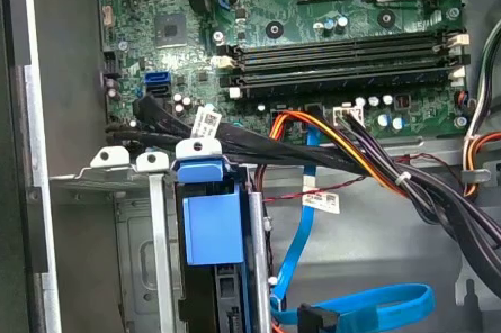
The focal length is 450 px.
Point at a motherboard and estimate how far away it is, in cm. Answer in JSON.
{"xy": [251, 27], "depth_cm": 30.6}
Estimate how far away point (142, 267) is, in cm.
32.9
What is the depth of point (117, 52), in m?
0.310
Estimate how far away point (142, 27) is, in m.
0.311
